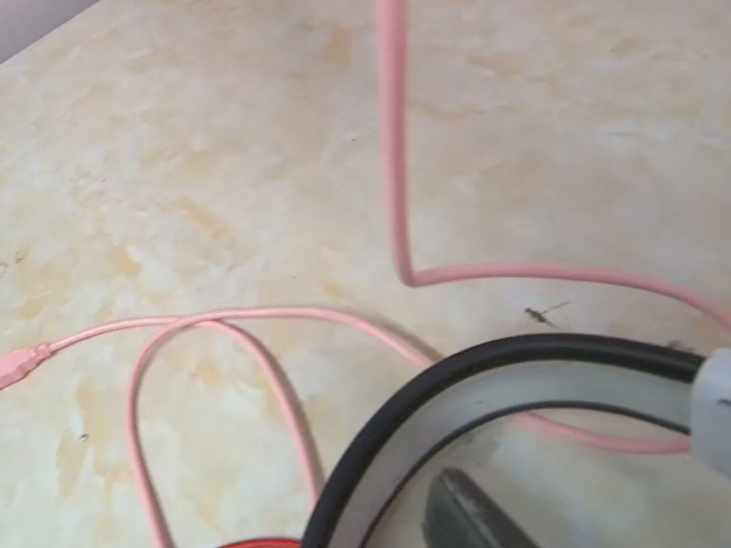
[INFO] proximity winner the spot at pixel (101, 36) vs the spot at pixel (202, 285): The spot at pixel (202, 285).
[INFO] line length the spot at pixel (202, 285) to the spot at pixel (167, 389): 6 centimetres.
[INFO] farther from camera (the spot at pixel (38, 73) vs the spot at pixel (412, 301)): The spot at pixel (38, 73).
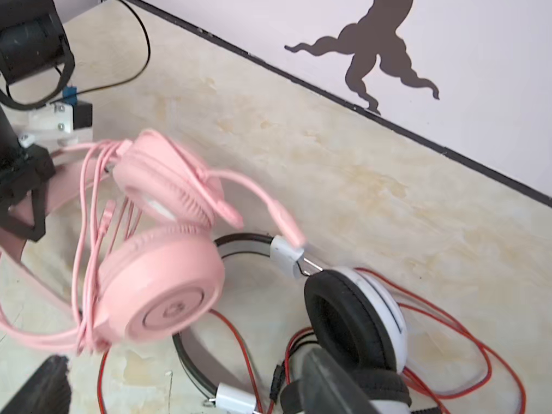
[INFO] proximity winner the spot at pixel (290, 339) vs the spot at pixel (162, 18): The spot at pixel (290, 339).
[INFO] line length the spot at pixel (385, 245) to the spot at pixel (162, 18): 58 centimetres.
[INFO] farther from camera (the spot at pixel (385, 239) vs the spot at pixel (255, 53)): The spot at pixel (255, 53).
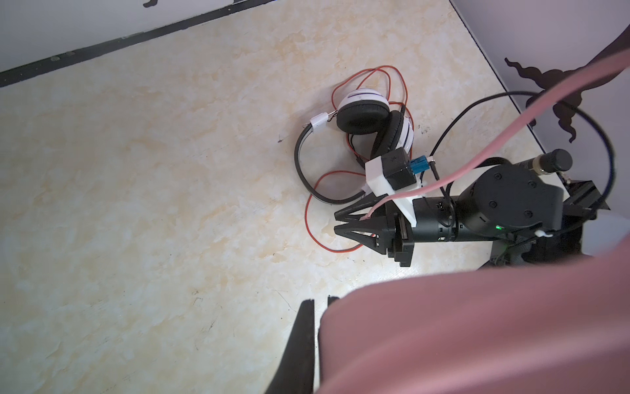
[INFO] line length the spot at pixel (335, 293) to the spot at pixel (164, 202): 35 centimetres.
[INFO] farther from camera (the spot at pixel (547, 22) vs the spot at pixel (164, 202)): The spot at pixel (547, 22).
